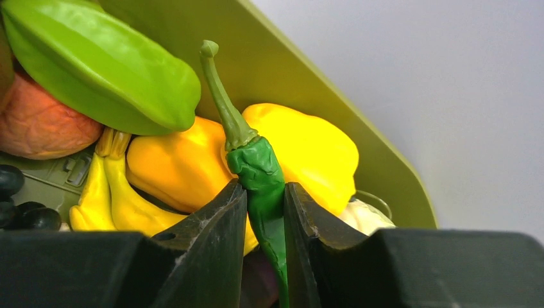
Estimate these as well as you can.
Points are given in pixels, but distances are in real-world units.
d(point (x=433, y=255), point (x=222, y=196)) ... 4 inches.
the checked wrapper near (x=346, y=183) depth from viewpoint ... Not in the image.
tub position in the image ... (x=301, y=64)
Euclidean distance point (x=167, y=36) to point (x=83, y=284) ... 6 inches.
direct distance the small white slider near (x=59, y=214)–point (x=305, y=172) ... Not in this picture.
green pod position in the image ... (x=255, y=163)
